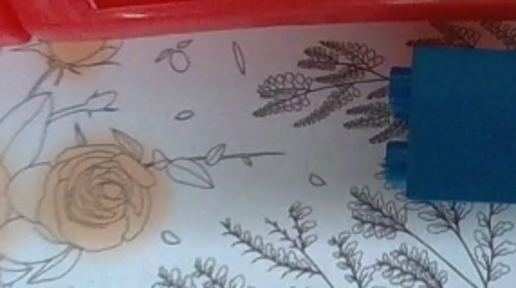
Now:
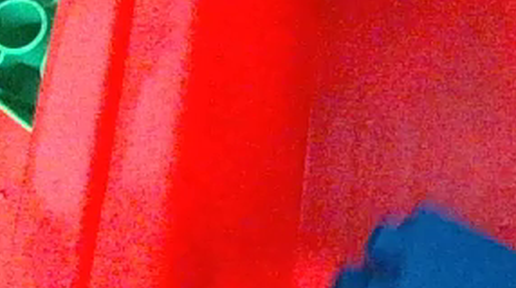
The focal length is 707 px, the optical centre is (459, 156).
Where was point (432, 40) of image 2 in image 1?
out of view
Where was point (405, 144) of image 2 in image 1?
out of view
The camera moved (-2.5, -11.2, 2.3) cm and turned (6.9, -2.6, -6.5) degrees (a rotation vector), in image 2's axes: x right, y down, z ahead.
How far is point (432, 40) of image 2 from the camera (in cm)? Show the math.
Match in image 1: out of view, so can't triangulate
Estimated depth ≈ 17.8 cm
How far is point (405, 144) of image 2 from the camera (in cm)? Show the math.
Match in image 1: out of view, so can't triangulate
Estimated depth ≈ 17.2 cm
